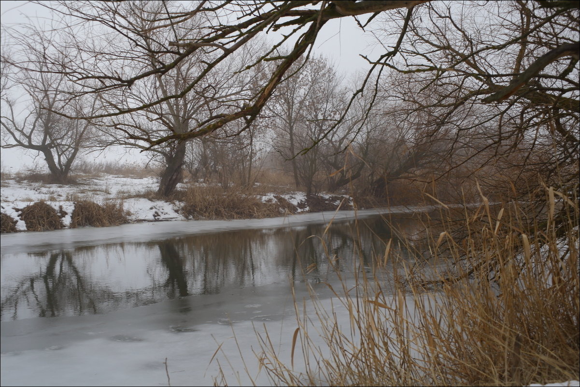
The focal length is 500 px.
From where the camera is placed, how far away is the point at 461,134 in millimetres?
4637

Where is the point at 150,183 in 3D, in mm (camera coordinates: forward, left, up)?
(17250, 4784, 349)

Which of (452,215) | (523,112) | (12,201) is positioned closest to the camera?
(523,112)

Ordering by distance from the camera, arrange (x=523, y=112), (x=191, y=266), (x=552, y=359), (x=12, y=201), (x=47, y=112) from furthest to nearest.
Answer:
1. (x=47, y=112)
2. (x=12, y=201)
3. (x=191, y=266)
4. (x=523, y=112)
5. (x=552, y=359)

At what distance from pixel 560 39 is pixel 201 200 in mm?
11214

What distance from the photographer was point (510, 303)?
2619 mm

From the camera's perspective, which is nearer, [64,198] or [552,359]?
[552,359]

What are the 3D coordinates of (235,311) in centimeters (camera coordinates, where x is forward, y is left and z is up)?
(480, 52, -113)

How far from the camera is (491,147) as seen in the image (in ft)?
15.5

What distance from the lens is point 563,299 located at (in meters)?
2.53

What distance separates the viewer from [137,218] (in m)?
12.7

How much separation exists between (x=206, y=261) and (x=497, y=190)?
181 inches

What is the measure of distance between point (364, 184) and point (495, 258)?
41.6 feet

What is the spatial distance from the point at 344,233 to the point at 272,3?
8598 millimetres

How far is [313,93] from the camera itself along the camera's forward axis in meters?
17.3

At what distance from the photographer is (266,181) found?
1756 centimetres

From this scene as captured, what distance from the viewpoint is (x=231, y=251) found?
840 cm

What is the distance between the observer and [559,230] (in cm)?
377

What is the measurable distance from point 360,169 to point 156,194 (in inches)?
250

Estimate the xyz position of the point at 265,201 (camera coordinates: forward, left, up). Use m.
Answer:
(15.53, 0.75, -0.24)

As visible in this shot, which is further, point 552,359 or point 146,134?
point 146,134

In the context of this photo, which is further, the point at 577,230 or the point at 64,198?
the point at 64,198

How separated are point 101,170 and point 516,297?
24226 mm
